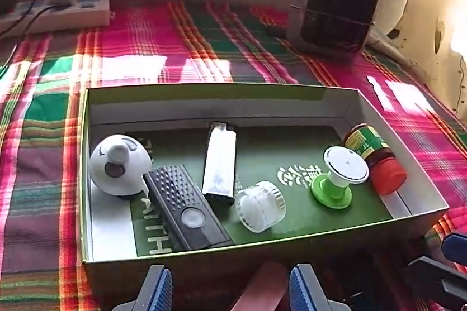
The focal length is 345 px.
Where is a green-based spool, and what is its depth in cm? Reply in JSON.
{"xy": [341, 175], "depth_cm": 21.9}
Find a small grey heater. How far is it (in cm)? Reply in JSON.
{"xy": [336, 8], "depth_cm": 39.1}
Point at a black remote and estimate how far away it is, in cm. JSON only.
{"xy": [184, 206], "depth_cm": 18.8}
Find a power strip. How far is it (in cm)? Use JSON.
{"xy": [28, 19], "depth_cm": 34.9}
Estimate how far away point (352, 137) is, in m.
0.269
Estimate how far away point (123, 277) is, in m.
0.155
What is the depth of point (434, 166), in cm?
31.3
